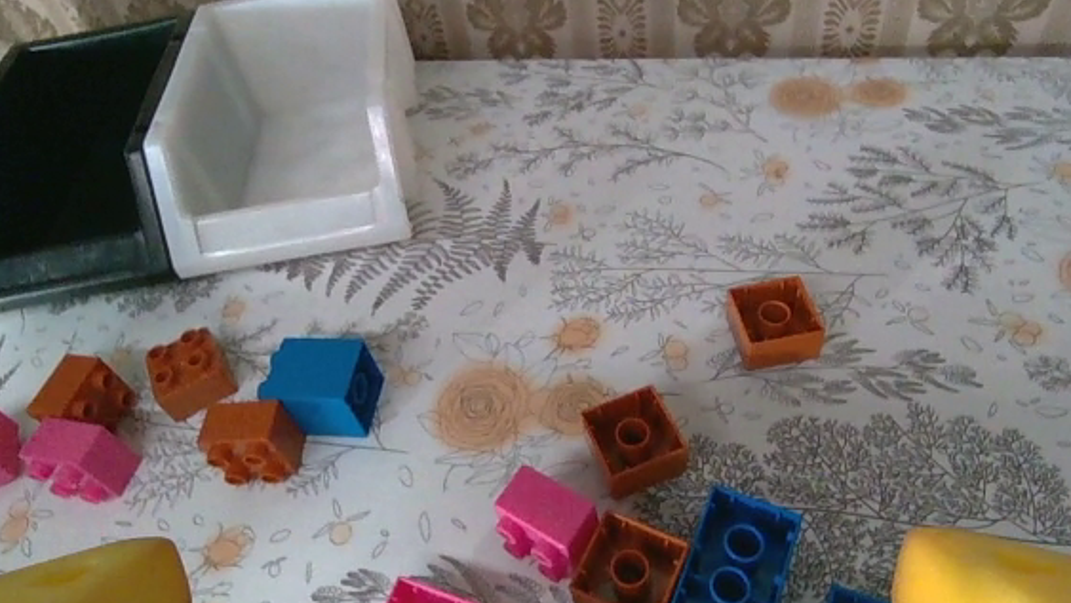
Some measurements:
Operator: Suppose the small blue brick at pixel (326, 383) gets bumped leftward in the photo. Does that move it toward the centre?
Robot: no
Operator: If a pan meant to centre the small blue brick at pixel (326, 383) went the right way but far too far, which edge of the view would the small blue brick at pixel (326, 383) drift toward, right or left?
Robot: right
